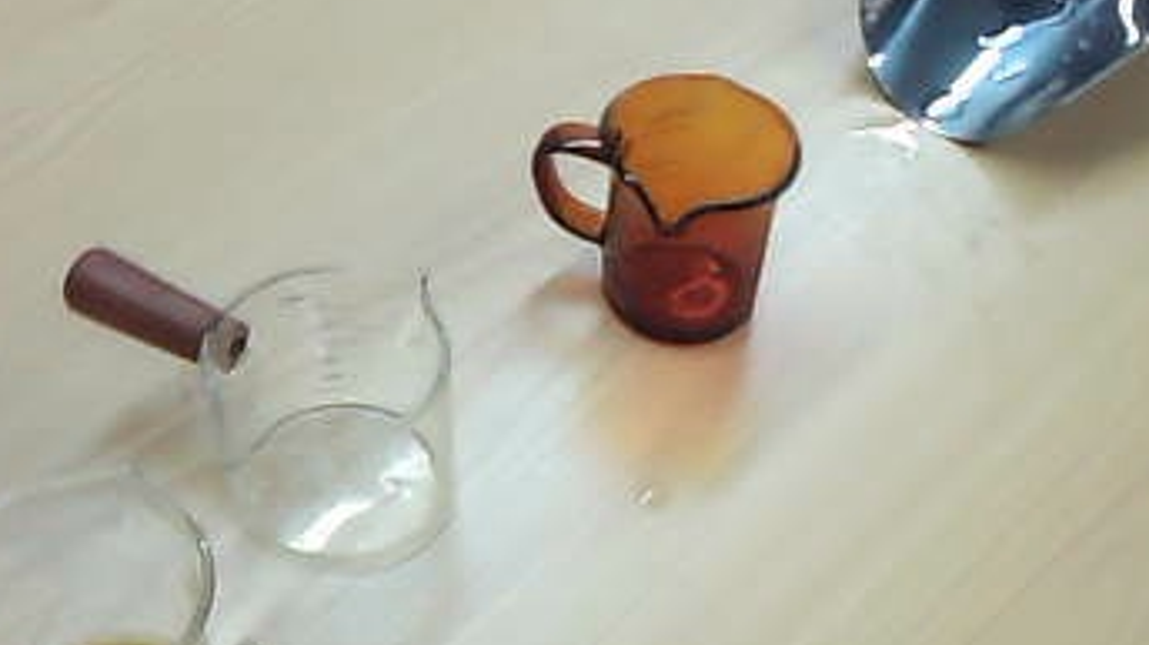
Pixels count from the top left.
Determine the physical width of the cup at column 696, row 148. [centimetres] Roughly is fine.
Around 6 centimetres across.
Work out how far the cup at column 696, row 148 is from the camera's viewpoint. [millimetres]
The camera is 453 millimetres from the cup at column 696, row 148.
